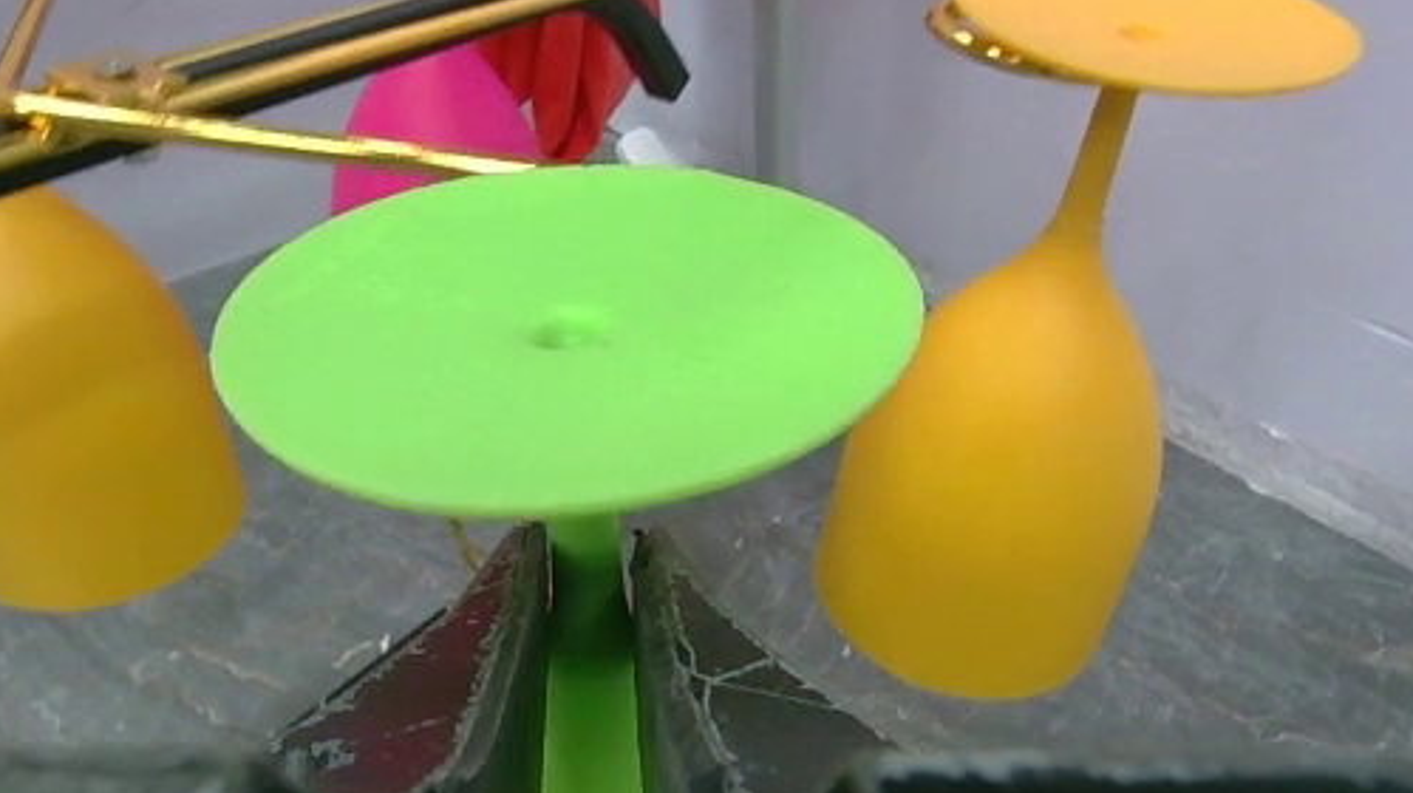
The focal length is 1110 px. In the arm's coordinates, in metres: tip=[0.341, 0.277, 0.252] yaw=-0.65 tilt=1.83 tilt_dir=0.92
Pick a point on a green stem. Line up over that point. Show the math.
Green stem: at (598, 683)
Where the gripper would land: (589, 553)
Offset right in the picture: about 0.002 m
Offset up in the picture: about -0.025 m
Picture right, in the arm's axes = (cos(yaw), sin(yaw)) = (cos(-0.65), sin(-0.65)) = (0.796, -0.605)
Picture up, in the arm's axes = (-sin(yaw), cos(yaw)) = (0.605, 0.796)
Move = offset right * picture right + offset up * picture up = 0.002 * (0.796, -0.605) + (-0.025) * (0.605, 0.796) = (-0.014, -0.021) m
Target = tip + move = (0.341, 0.277) + (-0.014, -0.021) = (0.327, 0.256) m
Length of the move = sqrt((-0.014)^2 + (-0.021)^2) = 0.025 m
Lined up before the move (within 0.02 m)? 0.025 >= 0.02, so no
